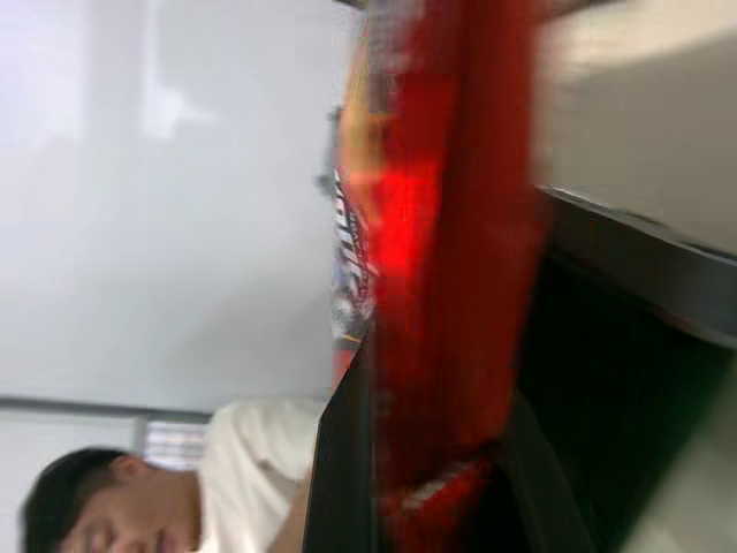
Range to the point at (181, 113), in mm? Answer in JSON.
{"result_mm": 846}
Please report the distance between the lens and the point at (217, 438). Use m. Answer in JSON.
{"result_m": 0.775}
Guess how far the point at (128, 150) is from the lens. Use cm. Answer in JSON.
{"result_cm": 85.6}
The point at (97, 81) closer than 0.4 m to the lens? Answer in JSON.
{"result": false}
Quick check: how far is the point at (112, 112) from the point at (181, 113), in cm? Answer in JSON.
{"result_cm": 12.6}
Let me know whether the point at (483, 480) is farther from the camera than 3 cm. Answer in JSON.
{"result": true}
